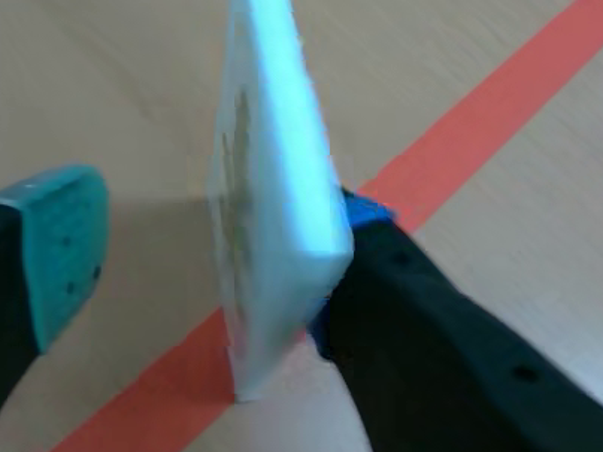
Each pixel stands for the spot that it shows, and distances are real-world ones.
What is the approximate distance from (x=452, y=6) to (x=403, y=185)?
86 millimetres

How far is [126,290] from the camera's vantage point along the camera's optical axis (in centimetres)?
15.8

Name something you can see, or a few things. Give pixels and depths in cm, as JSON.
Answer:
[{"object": "leaf tile", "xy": [272, 164], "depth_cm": 6.4}]

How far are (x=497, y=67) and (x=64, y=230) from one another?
175 millimetres

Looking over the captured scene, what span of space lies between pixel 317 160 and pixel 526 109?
6.71 inches

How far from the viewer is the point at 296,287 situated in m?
0.064

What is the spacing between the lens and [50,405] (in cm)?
14.3

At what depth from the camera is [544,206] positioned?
0.635 ft

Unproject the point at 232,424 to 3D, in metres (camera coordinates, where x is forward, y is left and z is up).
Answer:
(0.149, 0.018, -0.049)

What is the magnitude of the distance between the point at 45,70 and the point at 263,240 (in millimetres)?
146

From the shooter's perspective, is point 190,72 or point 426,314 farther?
point 190,72

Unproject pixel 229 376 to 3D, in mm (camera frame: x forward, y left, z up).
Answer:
(154, 19, -39)

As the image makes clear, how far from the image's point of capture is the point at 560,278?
0.602 feet

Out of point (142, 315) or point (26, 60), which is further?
point (26, 60)

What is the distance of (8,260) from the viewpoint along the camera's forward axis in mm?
79

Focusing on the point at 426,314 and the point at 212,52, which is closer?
the point at 426,314

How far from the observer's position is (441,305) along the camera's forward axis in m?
0.066

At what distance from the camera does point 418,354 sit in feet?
0.219
